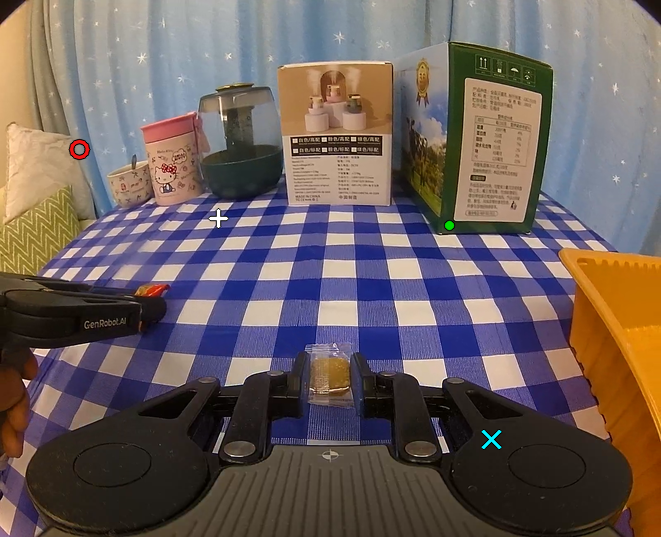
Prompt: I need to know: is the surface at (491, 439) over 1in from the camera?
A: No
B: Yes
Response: B

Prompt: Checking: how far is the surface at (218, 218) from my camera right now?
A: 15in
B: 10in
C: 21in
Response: A

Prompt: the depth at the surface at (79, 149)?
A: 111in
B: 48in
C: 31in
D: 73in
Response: C

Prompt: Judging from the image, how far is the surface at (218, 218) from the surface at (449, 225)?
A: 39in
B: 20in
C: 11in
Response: C

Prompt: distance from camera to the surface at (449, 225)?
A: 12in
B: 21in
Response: A

